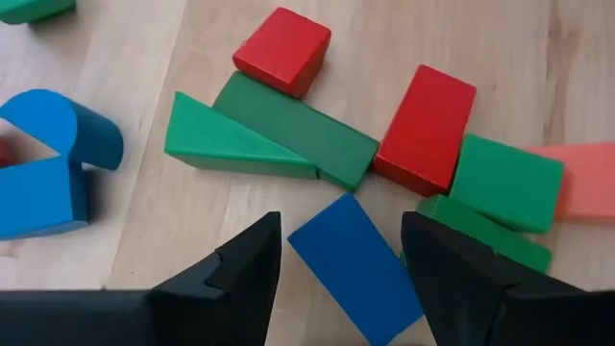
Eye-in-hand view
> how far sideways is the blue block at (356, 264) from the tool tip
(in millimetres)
Right by 8 millimetres
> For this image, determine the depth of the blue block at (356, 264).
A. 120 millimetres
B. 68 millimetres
A.
